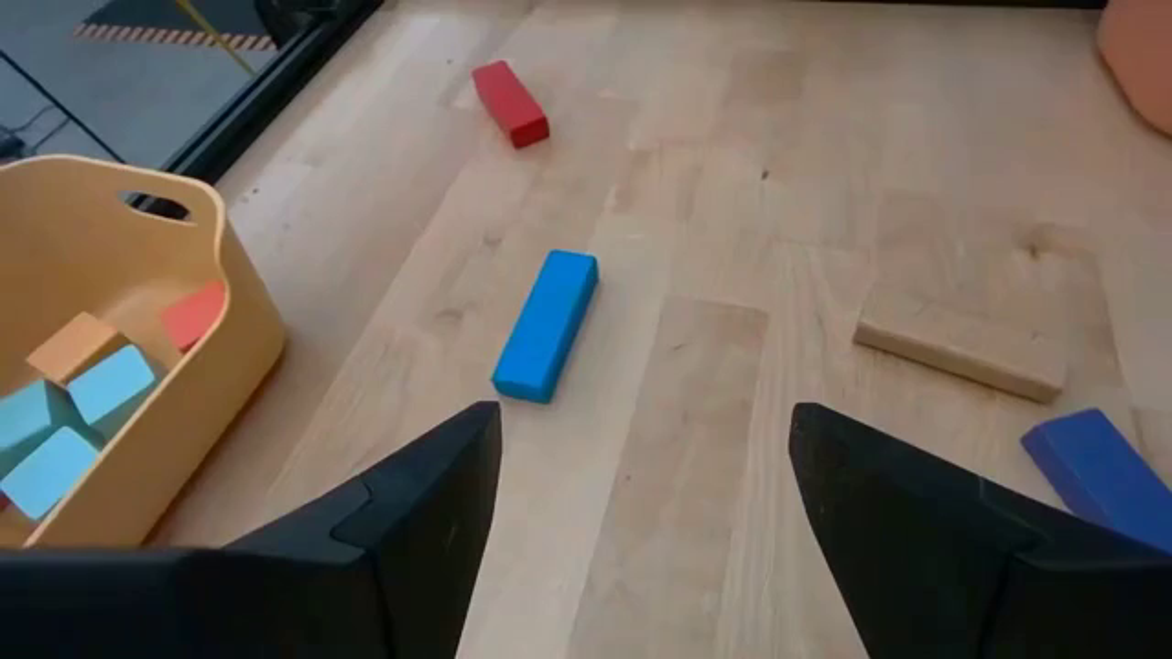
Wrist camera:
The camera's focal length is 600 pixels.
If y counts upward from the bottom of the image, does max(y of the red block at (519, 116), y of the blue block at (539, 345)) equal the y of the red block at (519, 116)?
yes
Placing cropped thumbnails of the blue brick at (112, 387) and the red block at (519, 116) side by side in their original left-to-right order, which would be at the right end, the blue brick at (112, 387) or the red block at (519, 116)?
the red block
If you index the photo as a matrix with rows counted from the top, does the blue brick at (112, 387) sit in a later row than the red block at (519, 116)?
yes
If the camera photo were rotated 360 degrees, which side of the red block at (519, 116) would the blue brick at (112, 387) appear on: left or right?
left
